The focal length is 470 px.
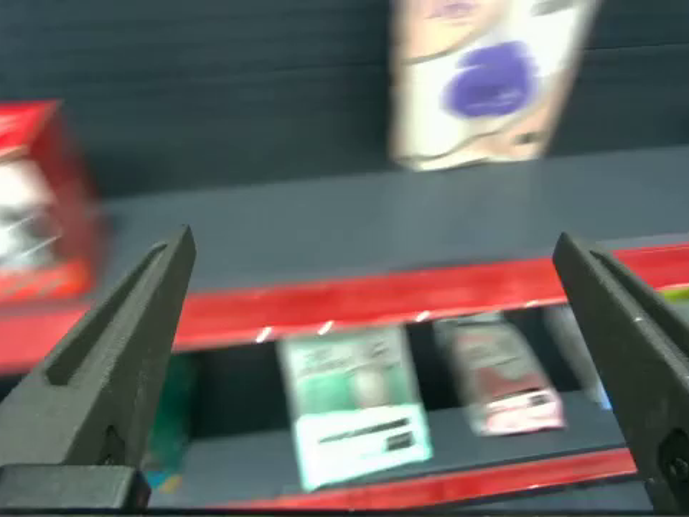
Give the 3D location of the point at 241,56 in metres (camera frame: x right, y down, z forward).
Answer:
(-0.117, -0.232, 0.556)

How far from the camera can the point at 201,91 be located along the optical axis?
571mm

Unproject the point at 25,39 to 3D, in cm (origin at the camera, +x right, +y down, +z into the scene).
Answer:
(-33.8, -23.2, 51.4)

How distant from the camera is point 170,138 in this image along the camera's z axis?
0.543 meters

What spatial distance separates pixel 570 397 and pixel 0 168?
2.471 feet

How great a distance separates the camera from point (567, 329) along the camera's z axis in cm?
79.6

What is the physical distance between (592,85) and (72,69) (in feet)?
2.005

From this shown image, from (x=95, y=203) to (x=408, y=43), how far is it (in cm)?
31.6

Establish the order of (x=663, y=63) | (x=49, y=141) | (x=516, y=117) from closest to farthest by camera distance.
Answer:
(x=49, y=141), (x=516, y=117), (x=663, y=63)

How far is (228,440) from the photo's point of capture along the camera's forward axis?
71.4cm

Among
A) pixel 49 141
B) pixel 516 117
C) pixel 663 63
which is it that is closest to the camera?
pixel 49 141

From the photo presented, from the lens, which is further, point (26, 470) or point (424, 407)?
point (424, 407)

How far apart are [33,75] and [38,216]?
31.9 cm

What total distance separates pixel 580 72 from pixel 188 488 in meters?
0.761

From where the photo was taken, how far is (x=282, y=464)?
2.242 ft

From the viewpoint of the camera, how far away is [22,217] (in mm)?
311

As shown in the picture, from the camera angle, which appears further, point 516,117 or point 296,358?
point 296,358

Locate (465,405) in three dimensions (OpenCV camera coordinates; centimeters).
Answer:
(18.5, 22.3, 72.5)

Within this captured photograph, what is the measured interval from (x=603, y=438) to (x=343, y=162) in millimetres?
544

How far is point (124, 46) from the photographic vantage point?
20.88 inches

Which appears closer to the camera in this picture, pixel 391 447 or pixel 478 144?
pixel 478 144

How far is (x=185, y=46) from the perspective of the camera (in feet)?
1.773

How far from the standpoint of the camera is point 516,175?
0.462 metres
